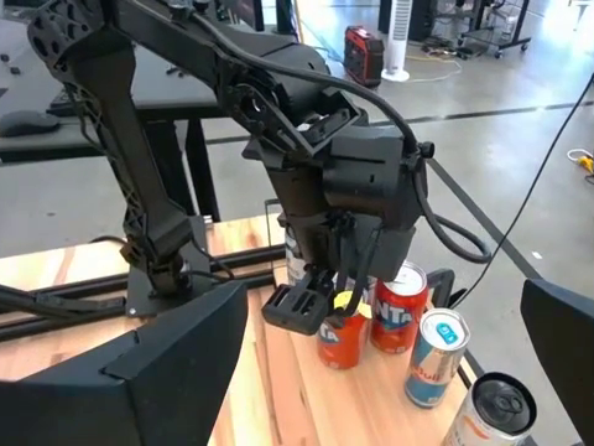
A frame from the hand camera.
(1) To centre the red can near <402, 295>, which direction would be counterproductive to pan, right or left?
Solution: Left.
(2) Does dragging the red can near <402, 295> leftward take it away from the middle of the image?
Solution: No.
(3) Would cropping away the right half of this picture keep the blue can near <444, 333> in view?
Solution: No.
